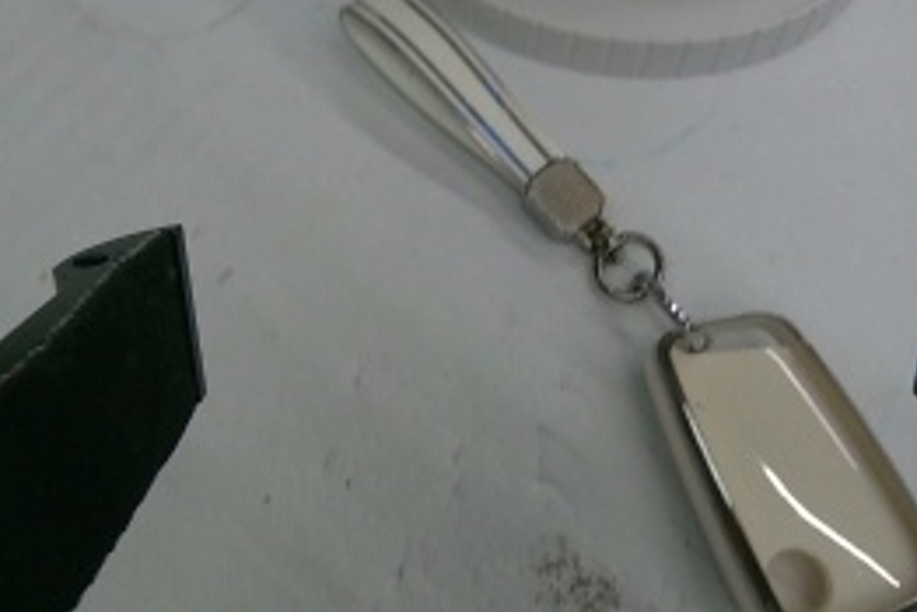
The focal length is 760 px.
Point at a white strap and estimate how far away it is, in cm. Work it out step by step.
Pixel: (407, 40)
Edge pixels: (423, 110), (475, 58)
Apparent size = sqrt((475 - 423)**2 + (110 - 58)**2) = 74 px
Real size ~ 2.0 cm
Distance from the camera = focal length * real size / apparent size = 760 * 2.0 / 74 = 20.5 cm
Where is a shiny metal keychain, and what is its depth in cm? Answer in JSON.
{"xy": [817, 533], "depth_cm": 15.1}
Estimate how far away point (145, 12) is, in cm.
22.3
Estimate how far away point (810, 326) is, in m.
0.183
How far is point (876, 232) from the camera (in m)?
0.195
